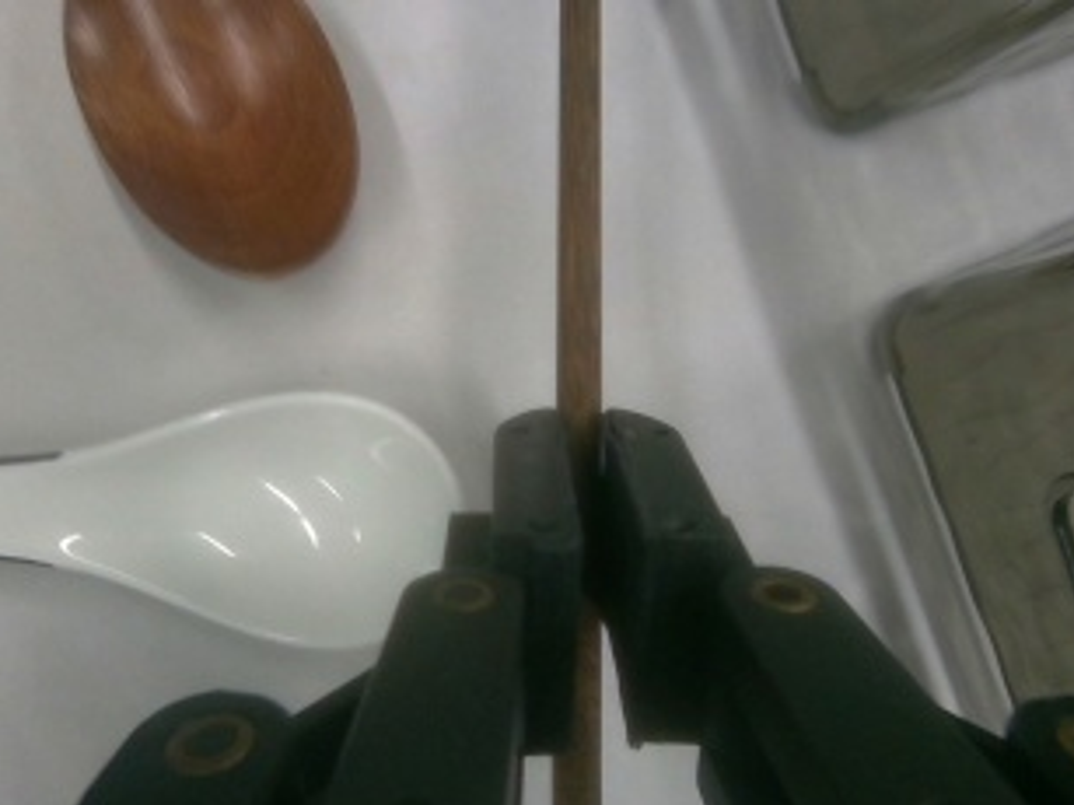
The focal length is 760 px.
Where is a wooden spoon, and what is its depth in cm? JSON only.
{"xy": [208, 78], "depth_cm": 11.8}
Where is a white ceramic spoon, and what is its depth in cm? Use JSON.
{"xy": [260, 512], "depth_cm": 12.8}
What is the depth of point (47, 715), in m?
0.14
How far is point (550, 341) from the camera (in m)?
0.15
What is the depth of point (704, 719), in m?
0.07
